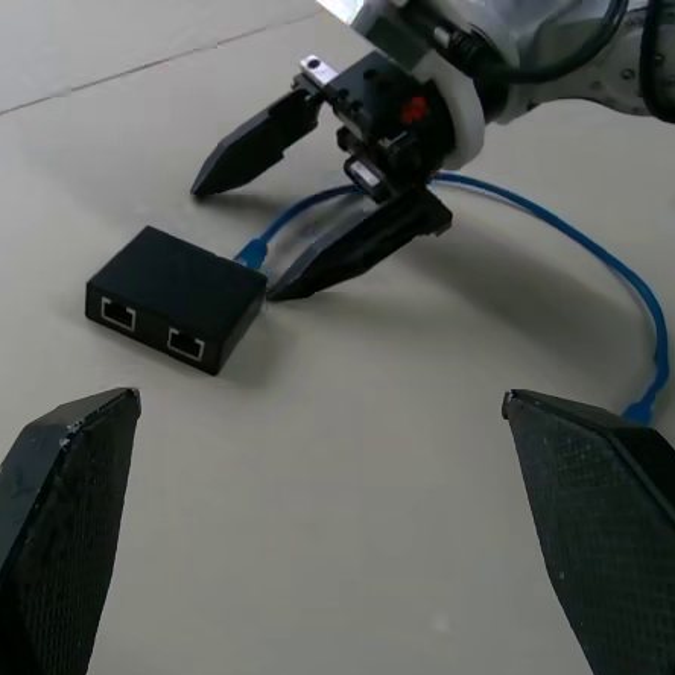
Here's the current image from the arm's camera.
From the camera, how far is the small matte black box at pixel (166,292)?
=> 225 mm
The small matte black box at pixel (166,292): how wide?
=> 59 mm
